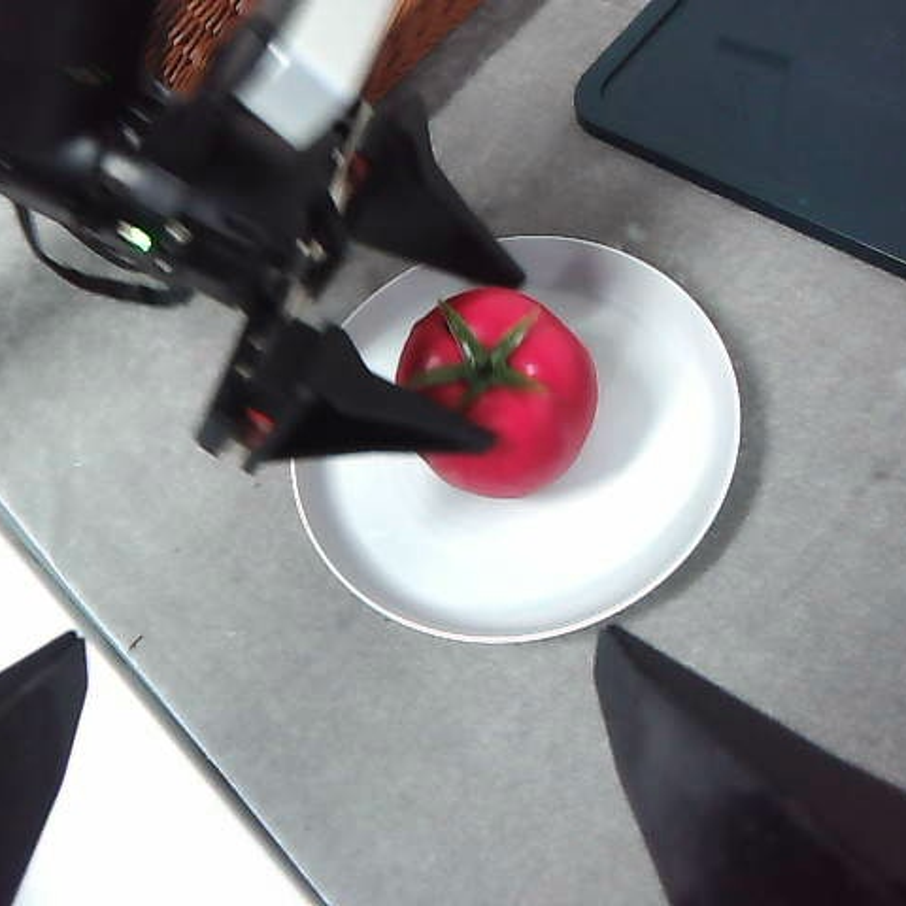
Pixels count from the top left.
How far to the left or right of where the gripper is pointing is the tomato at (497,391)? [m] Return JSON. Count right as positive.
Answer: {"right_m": 0.054}
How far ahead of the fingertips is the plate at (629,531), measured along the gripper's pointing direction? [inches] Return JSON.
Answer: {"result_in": 7.7}
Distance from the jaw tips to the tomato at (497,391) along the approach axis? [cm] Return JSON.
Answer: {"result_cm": 18.0}
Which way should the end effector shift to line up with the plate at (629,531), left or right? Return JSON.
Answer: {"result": "right"}
